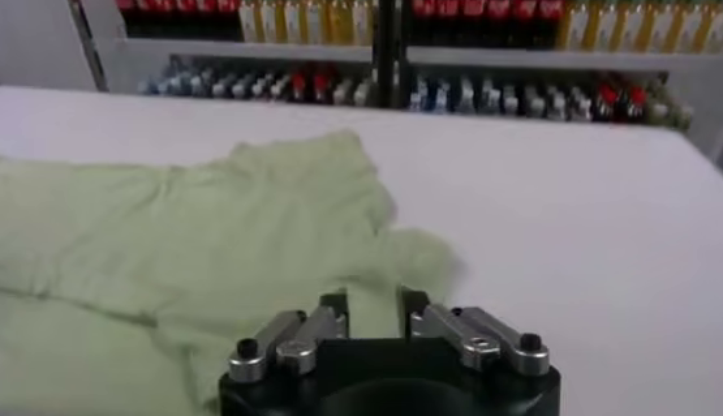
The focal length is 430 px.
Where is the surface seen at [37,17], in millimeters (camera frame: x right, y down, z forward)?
(-1644, -964, 2178)

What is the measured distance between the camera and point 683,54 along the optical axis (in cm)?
119.9

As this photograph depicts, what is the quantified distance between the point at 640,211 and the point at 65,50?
270.9 centimetres

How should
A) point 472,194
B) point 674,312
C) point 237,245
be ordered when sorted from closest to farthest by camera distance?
point 674,312 → point 237,245 → point 472,194

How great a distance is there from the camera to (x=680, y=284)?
0.369 m

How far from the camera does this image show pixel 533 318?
340 mm

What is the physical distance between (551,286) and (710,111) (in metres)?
1.405

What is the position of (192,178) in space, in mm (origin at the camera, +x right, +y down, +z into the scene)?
(-202, -36, 514)

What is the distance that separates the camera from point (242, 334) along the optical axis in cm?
32.8

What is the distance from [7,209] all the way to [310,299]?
0.366 meters

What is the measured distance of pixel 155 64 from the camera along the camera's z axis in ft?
5.629

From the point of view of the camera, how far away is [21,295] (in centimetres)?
36.5

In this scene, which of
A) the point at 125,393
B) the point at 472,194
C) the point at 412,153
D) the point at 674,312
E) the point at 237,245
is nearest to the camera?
the point at 125,393

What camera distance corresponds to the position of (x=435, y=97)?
144.2 centimetres

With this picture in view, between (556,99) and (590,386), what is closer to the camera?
(590,386)

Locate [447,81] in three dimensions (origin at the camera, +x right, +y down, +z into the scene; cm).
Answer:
(30.2, -44.4, 151.2)

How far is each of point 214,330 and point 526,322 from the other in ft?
0.798

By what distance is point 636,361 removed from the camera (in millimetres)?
307

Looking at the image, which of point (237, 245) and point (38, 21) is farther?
point (38, 21)

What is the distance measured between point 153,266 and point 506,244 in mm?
331

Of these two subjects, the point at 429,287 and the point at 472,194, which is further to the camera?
the point at 472,194

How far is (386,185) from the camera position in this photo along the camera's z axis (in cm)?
50.3

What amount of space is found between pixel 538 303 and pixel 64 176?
54.9cm
